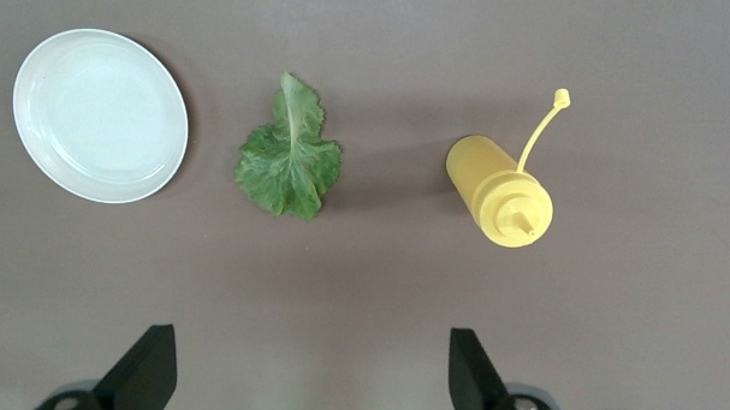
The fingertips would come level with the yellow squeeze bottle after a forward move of 14.6 cm.
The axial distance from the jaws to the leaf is 37.8 cm.
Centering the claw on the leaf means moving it 5.5 cm left and 1.9 cm up.
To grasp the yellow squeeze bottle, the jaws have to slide right.
